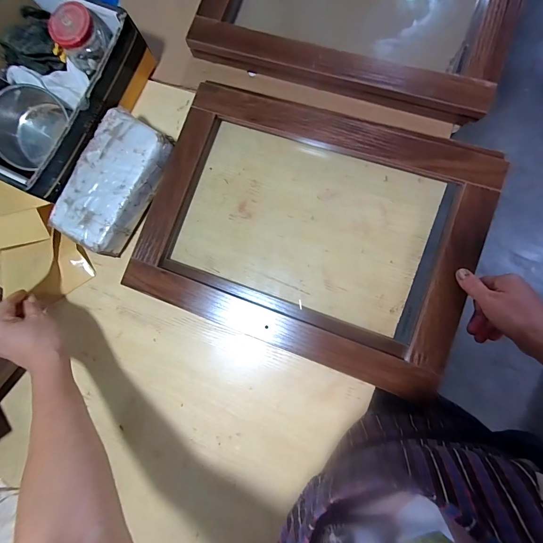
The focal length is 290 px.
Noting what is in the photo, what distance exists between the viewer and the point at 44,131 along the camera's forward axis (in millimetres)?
500

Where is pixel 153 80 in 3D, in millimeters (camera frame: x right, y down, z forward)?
(-210, -340, 523)

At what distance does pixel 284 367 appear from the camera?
1.452 ft

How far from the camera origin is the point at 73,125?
0.426 meters

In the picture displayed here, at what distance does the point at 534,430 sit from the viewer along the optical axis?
1179mm

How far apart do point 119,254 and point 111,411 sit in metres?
0.254

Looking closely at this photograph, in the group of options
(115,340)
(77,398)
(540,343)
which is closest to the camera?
(540,343)

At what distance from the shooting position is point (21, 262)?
483 mm

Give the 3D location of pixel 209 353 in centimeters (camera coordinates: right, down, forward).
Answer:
(-9.6, 12.8, 45.9)

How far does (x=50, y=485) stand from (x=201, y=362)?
8.54 inches

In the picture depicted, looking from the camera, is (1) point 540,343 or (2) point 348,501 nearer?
(2) point 348,501

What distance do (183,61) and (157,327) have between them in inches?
18.74

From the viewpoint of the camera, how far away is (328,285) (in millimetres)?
440

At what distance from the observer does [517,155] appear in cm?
129.1

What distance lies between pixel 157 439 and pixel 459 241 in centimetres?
52.3

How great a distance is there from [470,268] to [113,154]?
53.2 cm

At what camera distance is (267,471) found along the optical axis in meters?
0.433

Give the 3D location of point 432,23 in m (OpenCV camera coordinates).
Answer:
(0.254, -0.390, 0.463)

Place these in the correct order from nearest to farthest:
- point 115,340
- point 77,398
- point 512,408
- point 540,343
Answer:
1. point 540,343
2. point 77,398
3. point 115,340
4. point 512,408

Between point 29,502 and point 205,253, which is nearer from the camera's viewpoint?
point 29,502

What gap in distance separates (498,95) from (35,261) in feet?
5.723

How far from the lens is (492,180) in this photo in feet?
1.306

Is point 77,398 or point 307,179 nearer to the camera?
point 77,398
